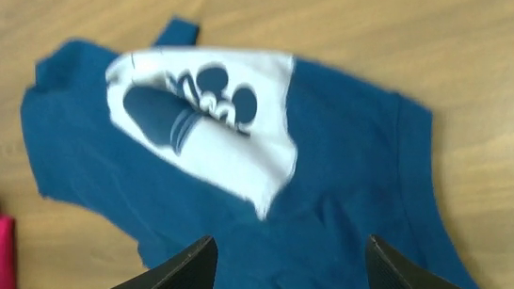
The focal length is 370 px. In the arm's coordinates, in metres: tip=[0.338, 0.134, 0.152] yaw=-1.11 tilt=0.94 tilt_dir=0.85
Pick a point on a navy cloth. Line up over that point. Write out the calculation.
Navy cloth: at (344, 151)
Going straight down, the gripper lands at: (375, 217)
Error right in the image ≈ -0.020 m
Error up in the image ≈ 0.046 m
Image right, in the arm's axes = (cos(yaw), sin(yaw)) = (cos(-1.11), sin(-1.11)) = (0.445, -0.896)
Image up, in the arm's axes = (-sin(yaw), cos(yaw)) = (0.896, 0.445)
Move = error right × image right + error up × image up = -0.020 × (0.445, -0.896) + 0.046 × (0.896, 0.445) = (0.032, 0.038) m
New position = tip + move = (0.338, 0.134) + (0.032, 0.038) = (0.370, 0.172) m
Distance to move = √(0.032² + 0.038²) = 0.050 m
Lined up before moving (within 0.02 m)? 0.050 ≥ 0.02, so no
